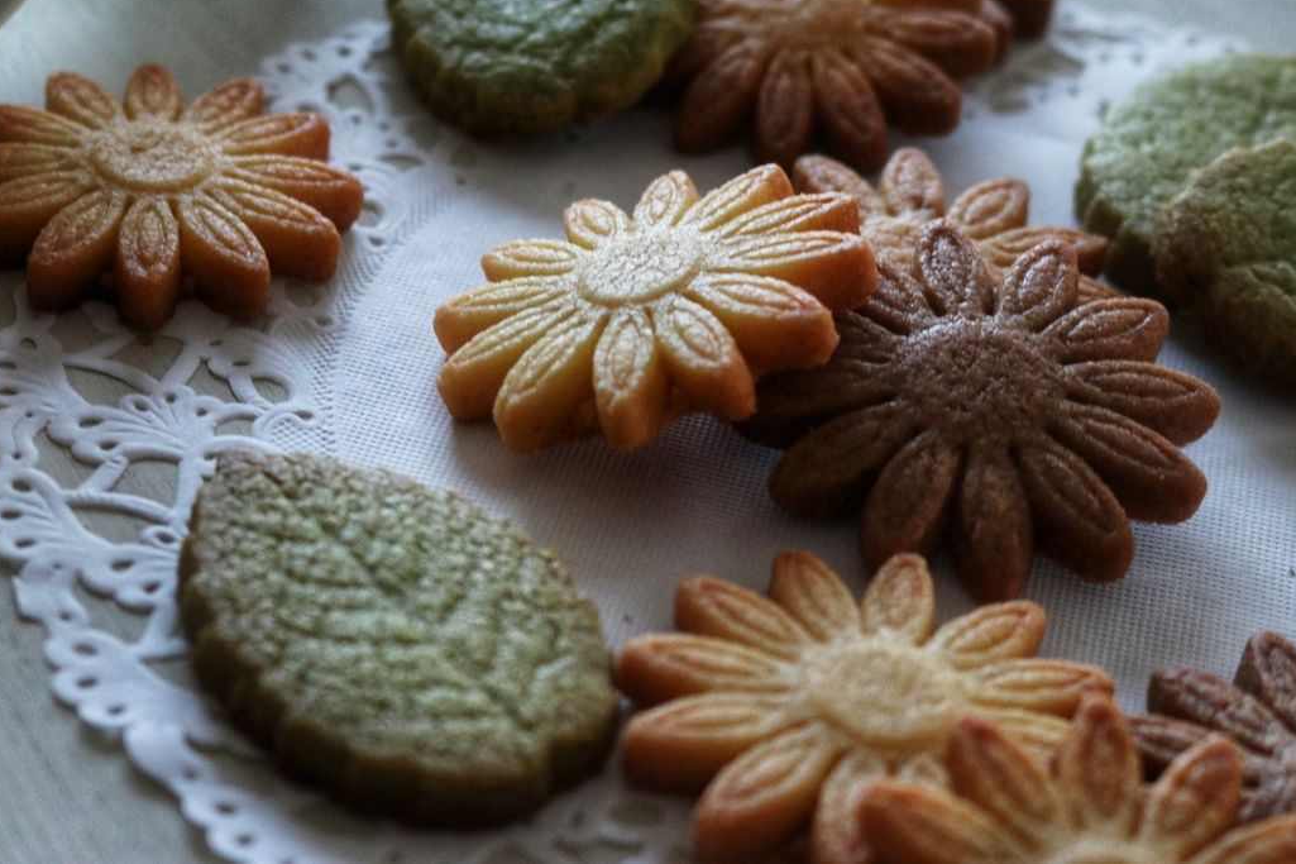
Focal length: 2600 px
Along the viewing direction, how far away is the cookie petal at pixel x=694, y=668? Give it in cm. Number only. 25.7
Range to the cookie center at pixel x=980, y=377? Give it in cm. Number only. 28.3
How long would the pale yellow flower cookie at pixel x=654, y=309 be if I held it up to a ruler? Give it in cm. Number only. 4.9
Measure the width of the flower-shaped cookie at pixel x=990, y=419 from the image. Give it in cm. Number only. 4.8
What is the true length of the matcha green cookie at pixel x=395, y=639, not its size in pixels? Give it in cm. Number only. 4.7
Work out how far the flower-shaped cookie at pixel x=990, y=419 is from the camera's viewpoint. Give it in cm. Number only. 28.0
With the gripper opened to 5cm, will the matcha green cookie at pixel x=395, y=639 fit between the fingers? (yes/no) yes
